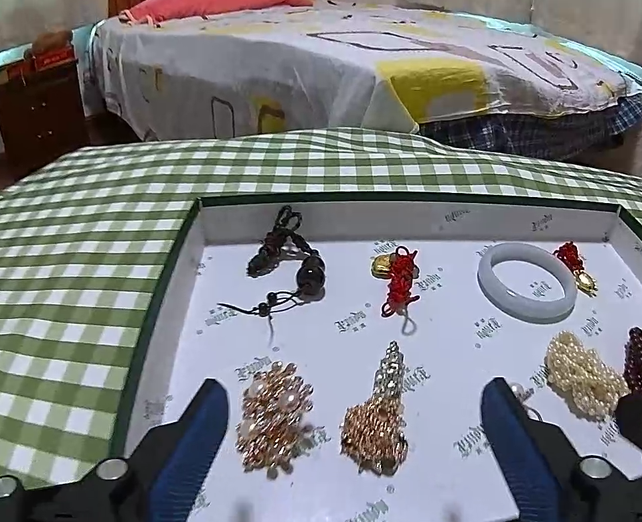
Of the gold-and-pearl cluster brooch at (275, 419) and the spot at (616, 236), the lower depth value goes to the gold-and-pearl cluster brooch at (275, 419).
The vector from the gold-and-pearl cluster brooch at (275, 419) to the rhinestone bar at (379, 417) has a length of 4.5cm.
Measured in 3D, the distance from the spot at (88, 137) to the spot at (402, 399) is 213.8cm.
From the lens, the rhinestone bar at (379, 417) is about 16.9cm away.
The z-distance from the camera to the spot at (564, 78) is 90.4cm.
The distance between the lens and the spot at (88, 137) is 179.3cm.
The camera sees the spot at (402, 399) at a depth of 18.5cm.
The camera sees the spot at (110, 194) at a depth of 35.1cm.
